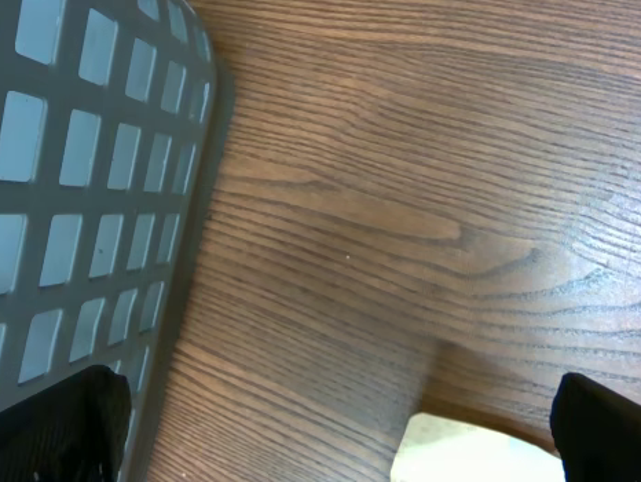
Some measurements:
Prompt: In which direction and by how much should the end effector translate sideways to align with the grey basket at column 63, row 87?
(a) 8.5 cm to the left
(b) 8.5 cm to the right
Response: (a)

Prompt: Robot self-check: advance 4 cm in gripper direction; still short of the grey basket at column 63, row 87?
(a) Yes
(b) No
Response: (a)

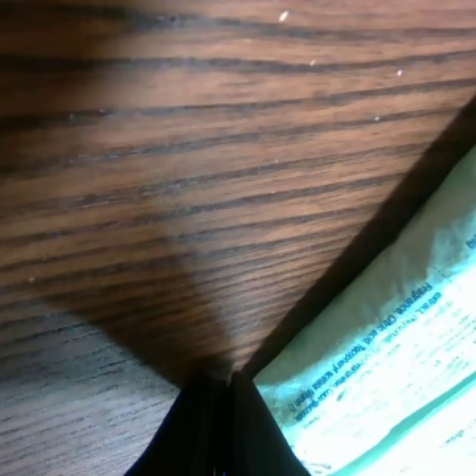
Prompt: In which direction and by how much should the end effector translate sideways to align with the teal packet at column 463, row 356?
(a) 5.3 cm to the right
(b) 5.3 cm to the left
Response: (a)

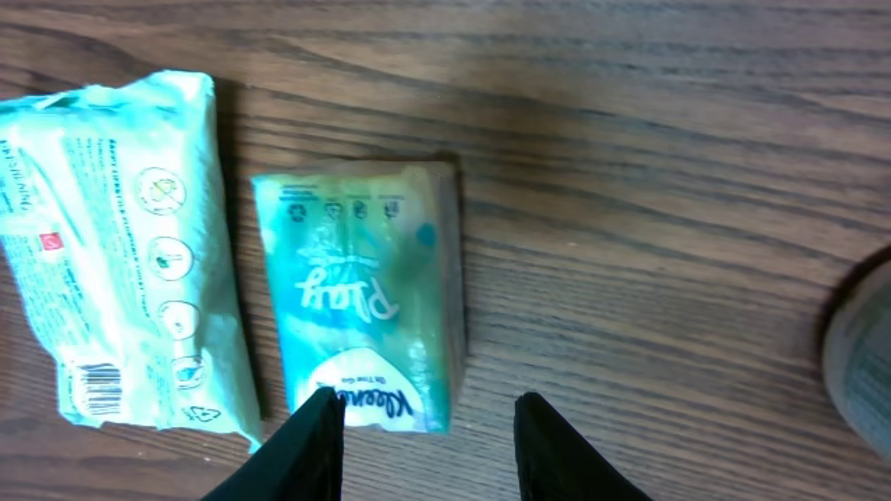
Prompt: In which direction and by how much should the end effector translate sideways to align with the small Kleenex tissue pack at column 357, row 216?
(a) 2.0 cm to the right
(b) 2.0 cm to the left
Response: (b)

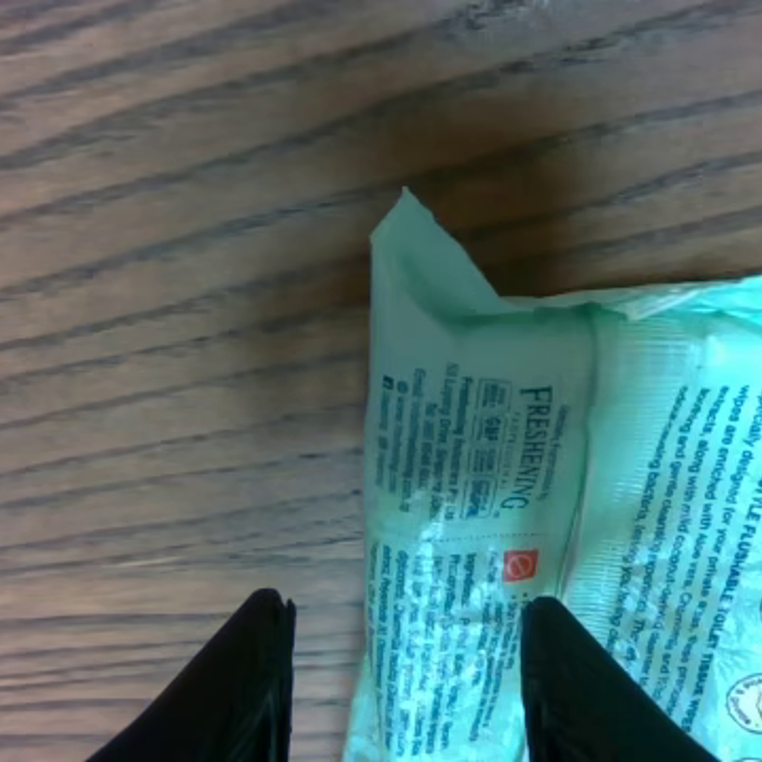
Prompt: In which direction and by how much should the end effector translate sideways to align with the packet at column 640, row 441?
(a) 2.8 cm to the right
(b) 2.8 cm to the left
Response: (a)

